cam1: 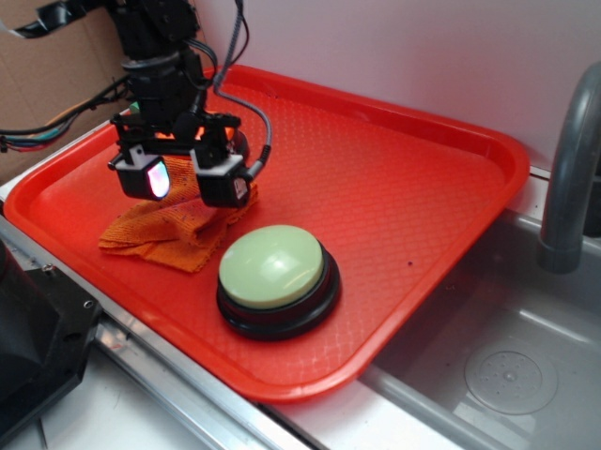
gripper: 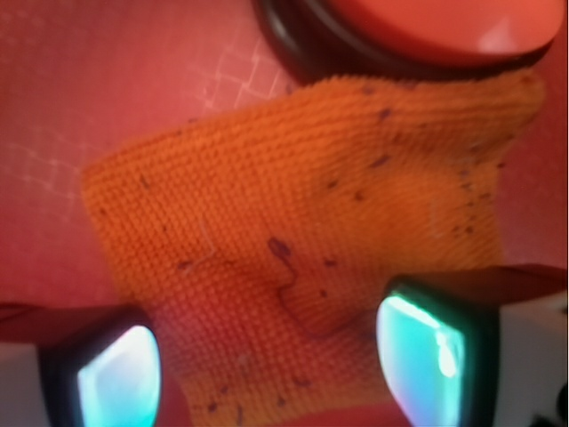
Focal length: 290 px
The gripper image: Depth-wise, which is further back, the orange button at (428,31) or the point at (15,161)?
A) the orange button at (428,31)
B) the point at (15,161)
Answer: B
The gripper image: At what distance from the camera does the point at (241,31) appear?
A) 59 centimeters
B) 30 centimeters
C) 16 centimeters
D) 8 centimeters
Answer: D
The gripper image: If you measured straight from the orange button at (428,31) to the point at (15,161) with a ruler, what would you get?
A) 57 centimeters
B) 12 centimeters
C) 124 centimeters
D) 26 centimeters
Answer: B
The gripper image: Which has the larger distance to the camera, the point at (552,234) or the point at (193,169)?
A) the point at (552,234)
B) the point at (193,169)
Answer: A
